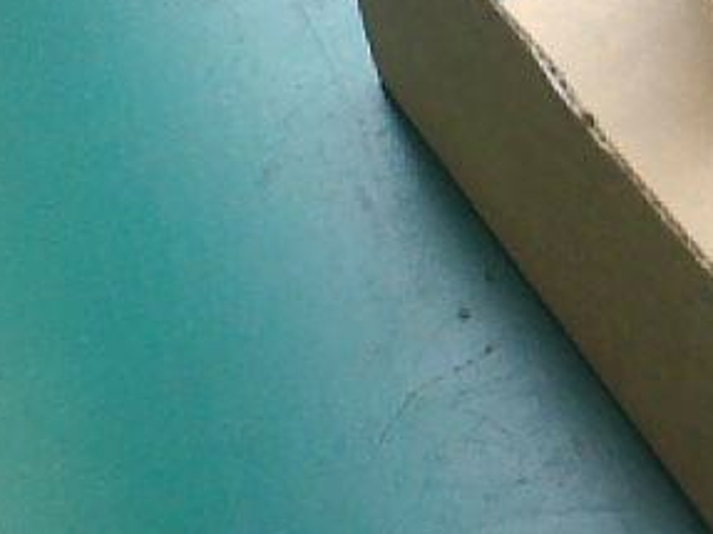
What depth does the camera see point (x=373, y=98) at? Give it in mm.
390 millimetres
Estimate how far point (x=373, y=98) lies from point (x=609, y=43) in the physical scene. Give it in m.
0.071 metres
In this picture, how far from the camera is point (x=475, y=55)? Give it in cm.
28.6 centimetres
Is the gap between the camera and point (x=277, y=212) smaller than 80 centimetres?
yes
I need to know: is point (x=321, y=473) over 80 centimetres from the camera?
no
